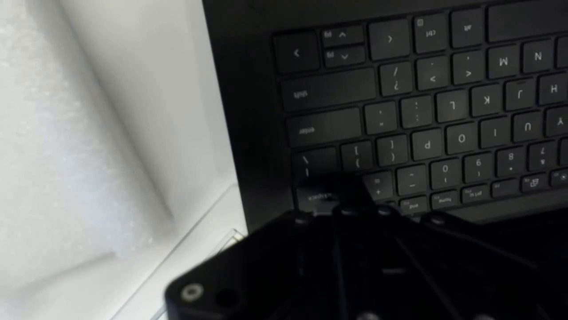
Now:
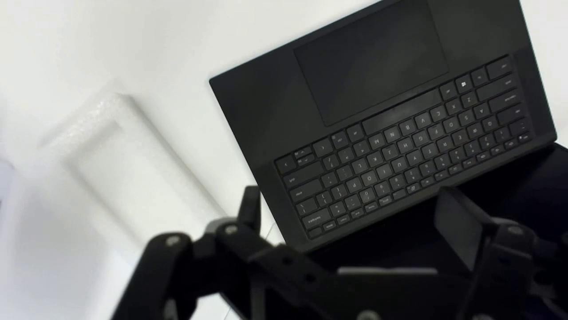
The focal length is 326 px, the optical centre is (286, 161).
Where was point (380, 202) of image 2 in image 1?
[466, 194]
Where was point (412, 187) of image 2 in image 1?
[534, 181]
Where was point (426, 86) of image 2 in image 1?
out of view
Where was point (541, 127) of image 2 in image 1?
out of view
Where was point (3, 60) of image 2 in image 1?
out of view
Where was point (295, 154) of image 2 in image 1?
[325, 36]
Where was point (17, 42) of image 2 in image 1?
out of view
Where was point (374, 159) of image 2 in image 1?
[485, 100]
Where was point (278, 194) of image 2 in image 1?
[263, 121]
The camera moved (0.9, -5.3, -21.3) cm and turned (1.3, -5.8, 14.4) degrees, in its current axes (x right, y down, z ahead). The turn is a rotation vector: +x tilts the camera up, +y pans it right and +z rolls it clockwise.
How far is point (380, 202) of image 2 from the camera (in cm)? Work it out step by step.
In image 1: (466, 194)
Lens distortion: small
Corrected for the turn = (466, 194) rotated by (-1.3, 5.8, -14.4) degrees = (515, 151)
Disparity in x = 515 - 380 = 135 px
Pixels from centre = 515 - 286 = 229 px
Depth = (focal length × move right - pixels from centre × move ahead) / disparity = (326 × 0.9 - 229 × (-21.3)) / 135 = (293.4 - (-4877.7)) / 135 = 5171.1 / 135 = 38.3 cm
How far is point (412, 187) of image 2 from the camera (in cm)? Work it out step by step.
In image 1: (534, 181)
Lens distortion: small
Corrected for the turn = (534, 181) rotated by (-1.3, 5.8, -14.4) degrees = (588, 118)
Disparity in x = 588 - 412 = 176 px
Pixels from centre = 588 - 286 = 302 px
Depth = (focal length × move right - pixels from centre × move ahead) / disparity = (326 × 0.9 - 302 × (-21.3)) / 176 = (293.4 - (-6432.6)) / 176 = 6726 / 176 = 38.2 cm
